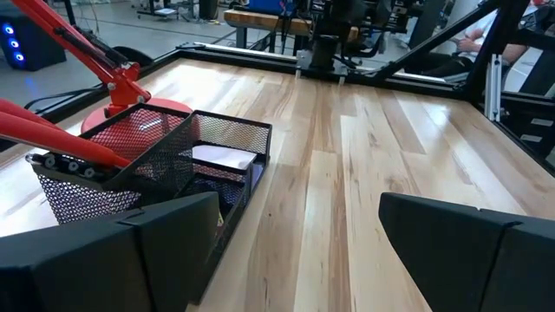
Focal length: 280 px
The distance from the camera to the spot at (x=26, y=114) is 6 in.
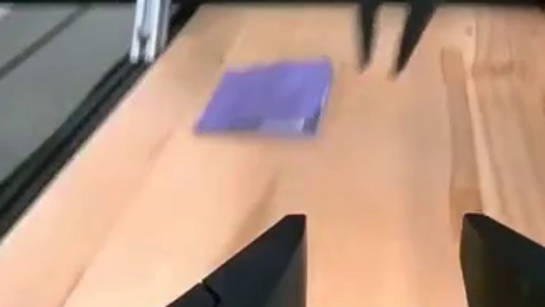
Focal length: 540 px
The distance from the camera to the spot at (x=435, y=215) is 10 in.
